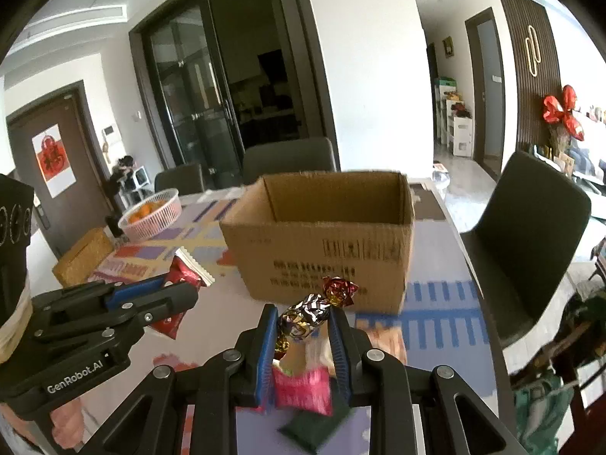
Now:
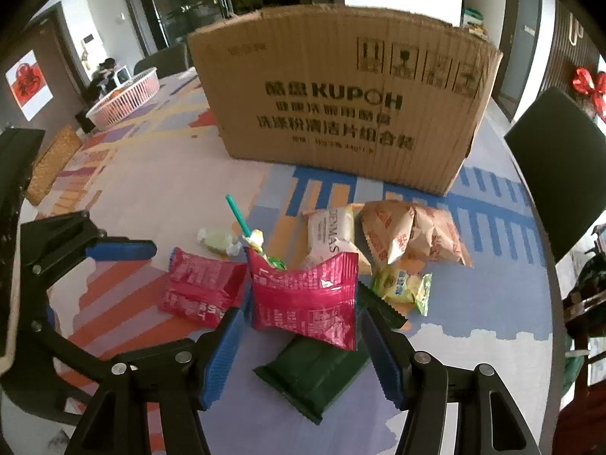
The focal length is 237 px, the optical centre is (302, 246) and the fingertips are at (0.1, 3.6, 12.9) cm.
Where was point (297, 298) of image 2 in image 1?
[298, 389]
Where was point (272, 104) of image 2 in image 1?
[279, 273]
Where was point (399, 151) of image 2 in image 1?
[360, 296]
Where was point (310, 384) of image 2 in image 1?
[308, 434]
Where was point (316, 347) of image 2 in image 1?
[310, 416]
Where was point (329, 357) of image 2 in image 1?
[318, 420]
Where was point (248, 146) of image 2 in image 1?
[264, 293]
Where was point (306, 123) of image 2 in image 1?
[300, 283]
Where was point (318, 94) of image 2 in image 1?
[306, 269]
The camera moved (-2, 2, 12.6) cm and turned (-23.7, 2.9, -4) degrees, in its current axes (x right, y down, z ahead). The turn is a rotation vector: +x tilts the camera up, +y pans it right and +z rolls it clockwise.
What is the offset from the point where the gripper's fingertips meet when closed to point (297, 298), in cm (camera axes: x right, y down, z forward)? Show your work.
Match in image 1: (298, 389)
Lens distortion: too large to triangulate
Estimated depth ≈ 11.7 cm
Right of the camera = (x − centre x) × depth ÷ focal length = (297 − 302) × 11.7 ÷ 237 = -0.2 cm
Down from the camera = (y − centre y) × depth ÷ focal length = (298 − 246) × 11.7 ÷ 237 = 2.6 cm
Offset = (right, down, depth) − fingertips = (-0.2, 2.6, 11.7) − (0.1, 3.6, 12.9) = (-0.3, -1.0, -1.2) cm
Is that point where the fingertips would close? maybe
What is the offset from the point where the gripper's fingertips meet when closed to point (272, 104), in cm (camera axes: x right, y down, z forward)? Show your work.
Match in image 1: (279, 273)
Lens distortion: too large to triangulate
Estimated depth ≈ 16.6 cm
Right of the camera ≈ -2.4 cm
Down from the camera ≈ -11.5 cm
Offset = (right, down, depth) − fingertips = (-2.4, -11.5, 16.6) − (0.1, 3.6, 12.9) = (-2.5, -15.1, 3.7) cm
Is that point where the fingertips would close? no
